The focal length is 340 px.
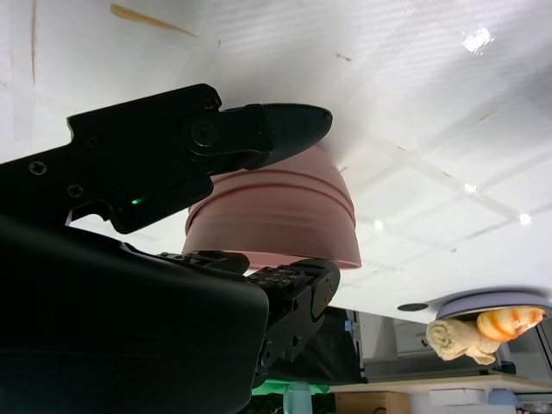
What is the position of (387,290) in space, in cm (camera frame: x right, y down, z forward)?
(18.6, 13.8, 57.7)

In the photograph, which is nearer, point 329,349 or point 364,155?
point 364,155

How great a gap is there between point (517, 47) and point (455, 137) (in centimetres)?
7.6

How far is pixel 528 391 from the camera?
1.617 meters

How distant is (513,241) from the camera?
0.408 meters

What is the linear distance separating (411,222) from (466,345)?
32.3 cm

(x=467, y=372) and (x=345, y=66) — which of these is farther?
(x=467, y=372)

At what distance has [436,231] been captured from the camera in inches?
15.58

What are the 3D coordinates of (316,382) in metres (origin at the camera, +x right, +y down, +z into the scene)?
(0.105, 0.472, 0.921)

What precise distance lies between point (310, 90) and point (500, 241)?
1.093ft

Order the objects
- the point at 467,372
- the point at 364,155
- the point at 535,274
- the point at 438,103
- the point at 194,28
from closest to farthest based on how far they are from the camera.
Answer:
the point at 194,28 → the point at 438,103 → the point at 364,155 → the point at 535,274 → the point at 467,372

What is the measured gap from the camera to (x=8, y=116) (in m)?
0.241

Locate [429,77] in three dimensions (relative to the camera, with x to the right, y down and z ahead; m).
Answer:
(0.096, -0.084, 0.213)

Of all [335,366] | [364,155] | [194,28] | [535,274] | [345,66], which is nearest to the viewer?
[194,28]

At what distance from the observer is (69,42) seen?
0.192 metres

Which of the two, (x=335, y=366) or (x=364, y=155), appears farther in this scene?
(x=335, y=366)

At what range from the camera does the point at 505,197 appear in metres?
0.330

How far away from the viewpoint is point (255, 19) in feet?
0.593

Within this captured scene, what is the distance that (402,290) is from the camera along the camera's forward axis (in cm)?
57.0

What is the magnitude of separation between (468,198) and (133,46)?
31.8cm

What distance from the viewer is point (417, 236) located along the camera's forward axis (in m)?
0.408

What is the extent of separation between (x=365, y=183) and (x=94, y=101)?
22.9cm

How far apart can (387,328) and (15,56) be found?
196.9cm
